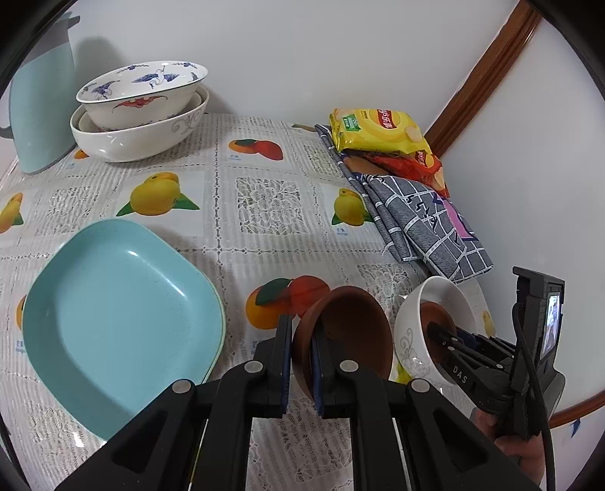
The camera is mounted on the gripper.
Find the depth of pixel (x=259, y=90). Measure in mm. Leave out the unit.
330

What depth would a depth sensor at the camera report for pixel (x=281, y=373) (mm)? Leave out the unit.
75

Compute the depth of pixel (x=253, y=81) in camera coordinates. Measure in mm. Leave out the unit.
311

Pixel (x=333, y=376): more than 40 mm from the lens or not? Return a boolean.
True

